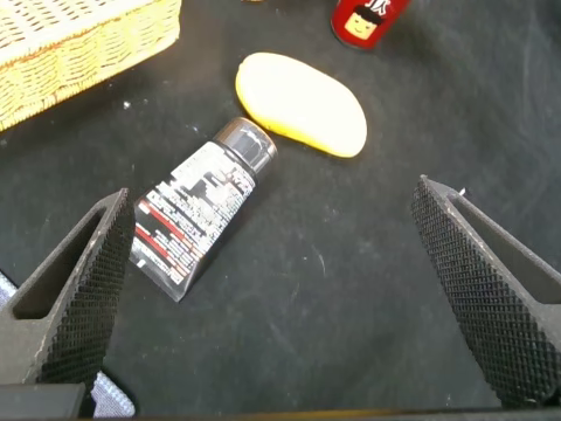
Looking at this photo, what's the depth of the point at (x=447, y=325)?
1) 0.330 m
2) 0.190 m
3) 0.109 m
4) 0.063 m
1
Find the depth of the point at (x=544, y=401).
1) 0.018 m
2) 0.037 m
3) 0.009 m
4) 0.078 m
4
What's the length of the vector from the point at (x=447, y=325) to the point at (x=309, y=222)?
1) 0.057 m
2) 0.145 m
3) 0.091 m
4) 0.232 m
2
distance from the point at (x=508, y=73) to the point at (x=271, y=213)?
1) 0.625 m
2) 0.373 m
3) 1.047 m
2
I'm checking: the point at (x=508, y=73) further than 0.7 m from the camera?
1) Yes
2) No
2
Relative to the camera, is the point at (x=309, y=222) farther off than the point at (x=554, y=299)?
1) No
2) Yes
2
